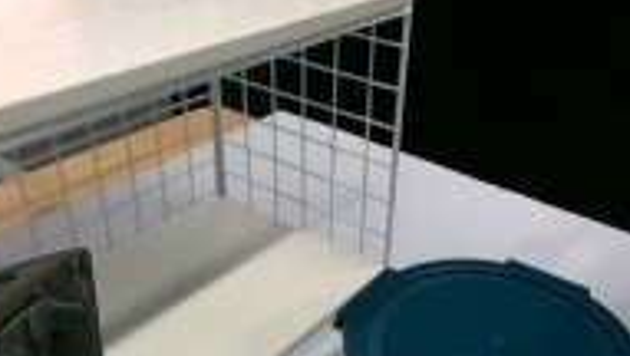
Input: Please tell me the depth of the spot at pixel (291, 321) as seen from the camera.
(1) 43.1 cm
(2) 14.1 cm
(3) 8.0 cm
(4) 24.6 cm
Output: 1
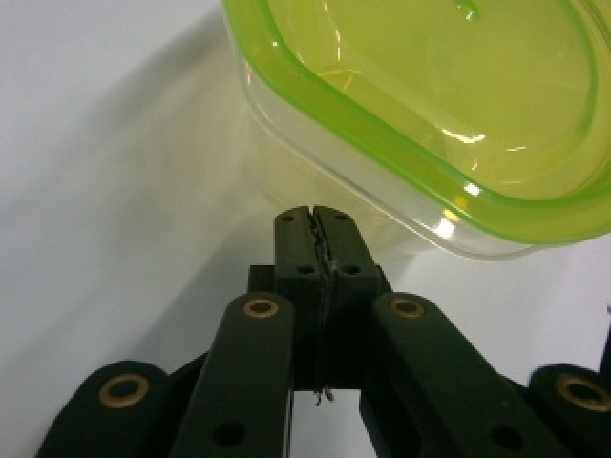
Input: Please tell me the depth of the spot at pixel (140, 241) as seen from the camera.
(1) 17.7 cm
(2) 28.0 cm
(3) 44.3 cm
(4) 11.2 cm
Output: 4
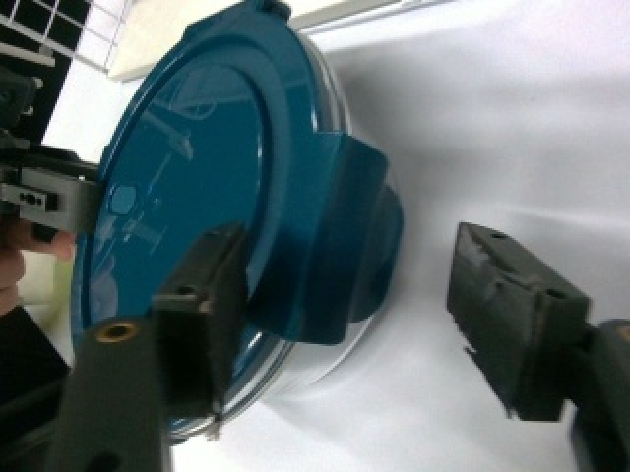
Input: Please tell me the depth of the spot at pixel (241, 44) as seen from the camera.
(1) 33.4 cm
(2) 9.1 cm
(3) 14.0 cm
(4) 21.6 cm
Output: 3
